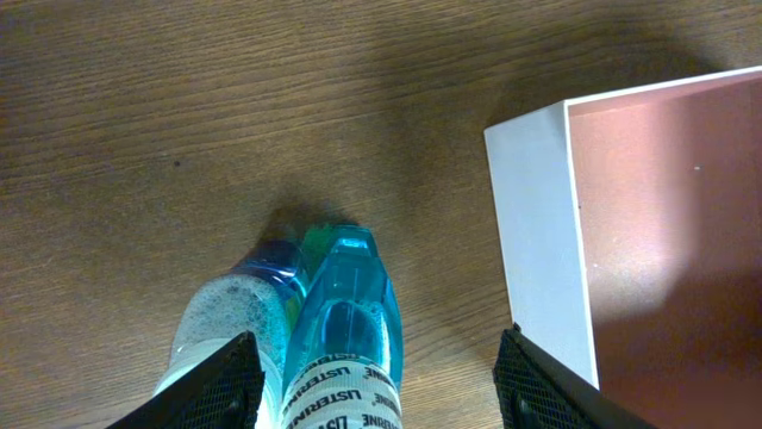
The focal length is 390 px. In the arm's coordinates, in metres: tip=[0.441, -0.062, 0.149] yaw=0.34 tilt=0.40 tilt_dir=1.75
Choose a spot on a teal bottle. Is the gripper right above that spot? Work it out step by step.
Teal bottle: pixel (345, 334)
Going straight down, the gripper lands at: (374, 325)
Error right in the image ≈ -0.008 m
Error up in the image ≈ -0.001 m
Image right, in the arm's axes = (cos(yaw), sin(yaw)) = (cos(0.34), sin(0.34)) = (0.943, 0.333)
Image up, in the arm's axes = (-sin(yaw), cos(yaw)) = (-0.333, 0.943)
Move = error right × image right + error up × image up = -0.008 × (0.943, 0.333) + (-0.001) × (-0.333, 0.943) = (-0.007, -0.004) m
Target = tip + move = (0.441, -0.062) + (-0.007, -0.004) = (0.434, -0.066) m
Length of the move = √((-0.007)² + (-0.004)²) = 0.008 m
Lined up (within 0.02 m)? 0.008 < 0.02, so yes
